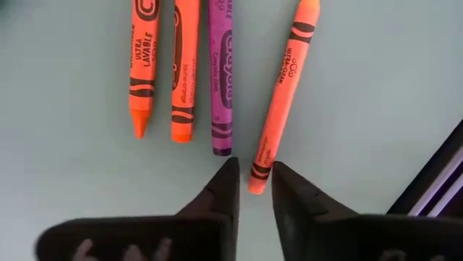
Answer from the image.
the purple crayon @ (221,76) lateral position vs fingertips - left 16 millimetres
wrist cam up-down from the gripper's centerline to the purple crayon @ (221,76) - up 44 millimetres
